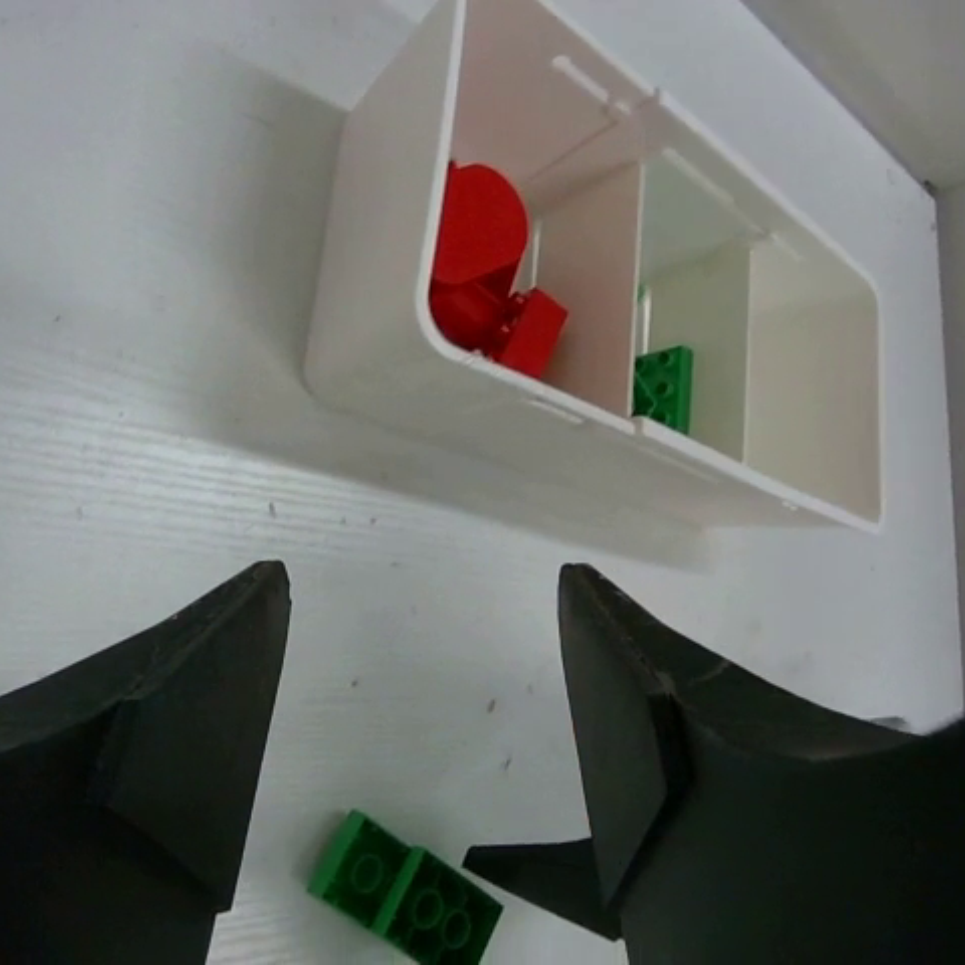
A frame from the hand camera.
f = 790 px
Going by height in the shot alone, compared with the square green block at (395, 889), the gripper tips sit higher.
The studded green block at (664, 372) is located 0.279m from the end effector's fingertips.
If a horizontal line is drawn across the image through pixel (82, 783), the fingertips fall above it.
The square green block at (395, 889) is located 0.167m from the end effector's fingertips.
